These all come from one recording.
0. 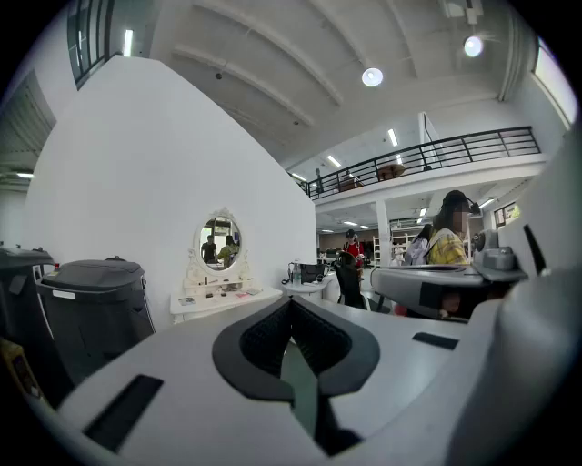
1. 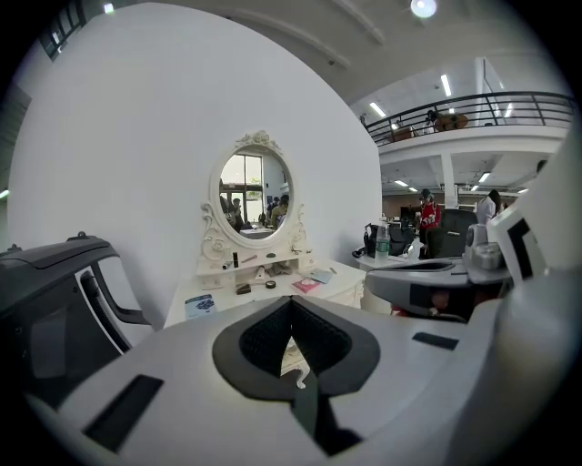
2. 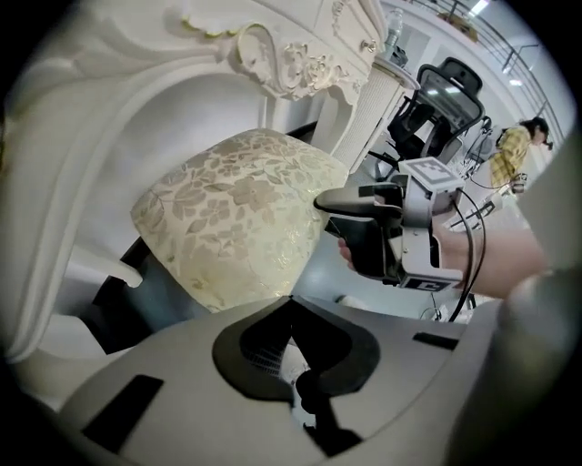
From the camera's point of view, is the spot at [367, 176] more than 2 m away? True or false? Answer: false
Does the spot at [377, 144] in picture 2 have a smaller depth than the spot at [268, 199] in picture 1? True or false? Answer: false
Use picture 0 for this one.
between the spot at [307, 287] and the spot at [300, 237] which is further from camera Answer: the spot at [300, 237]
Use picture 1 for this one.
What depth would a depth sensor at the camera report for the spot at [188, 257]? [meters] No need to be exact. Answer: about 0.6 m
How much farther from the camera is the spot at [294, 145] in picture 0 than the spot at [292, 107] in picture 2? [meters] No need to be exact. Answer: 4.3 m
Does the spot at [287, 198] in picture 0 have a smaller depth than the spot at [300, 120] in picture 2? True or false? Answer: false
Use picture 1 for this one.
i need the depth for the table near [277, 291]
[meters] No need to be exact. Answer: about 0.6 m
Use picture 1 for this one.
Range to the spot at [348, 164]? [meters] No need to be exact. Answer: about 1.2 m
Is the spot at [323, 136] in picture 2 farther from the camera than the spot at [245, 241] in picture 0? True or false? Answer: false
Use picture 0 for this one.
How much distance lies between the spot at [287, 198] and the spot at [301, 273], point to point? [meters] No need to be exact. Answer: about 1.2 m
